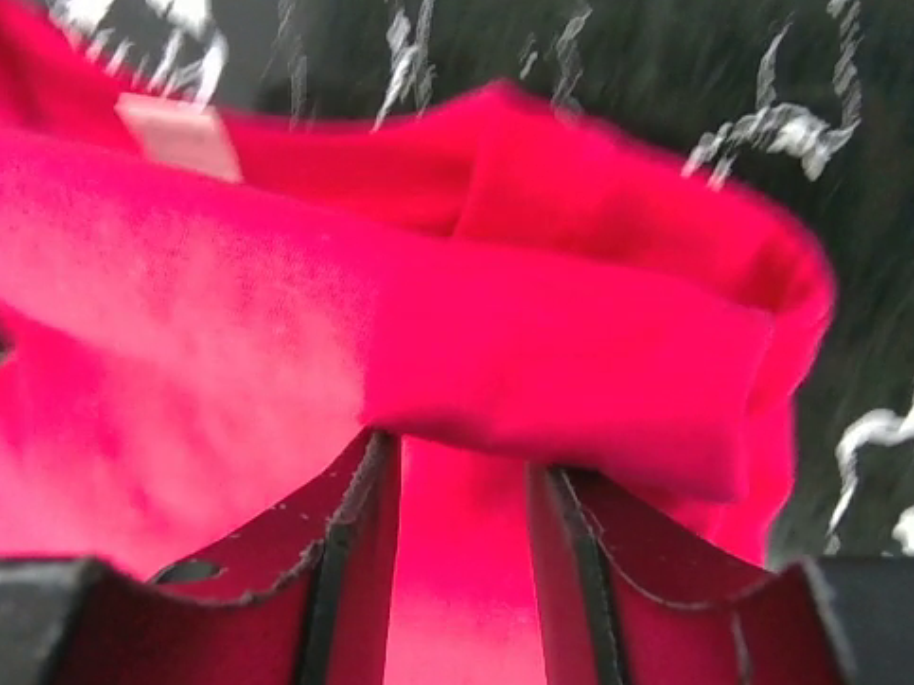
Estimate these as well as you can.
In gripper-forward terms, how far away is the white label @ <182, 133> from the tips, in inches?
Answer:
2.9
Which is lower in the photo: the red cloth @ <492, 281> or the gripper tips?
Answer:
The gripper tips.
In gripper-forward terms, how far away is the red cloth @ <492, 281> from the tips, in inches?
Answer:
0.5
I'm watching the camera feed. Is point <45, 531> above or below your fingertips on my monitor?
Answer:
Below.
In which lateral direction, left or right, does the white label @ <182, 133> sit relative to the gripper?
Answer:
left
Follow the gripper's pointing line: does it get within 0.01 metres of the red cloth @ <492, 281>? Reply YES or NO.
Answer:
NO.
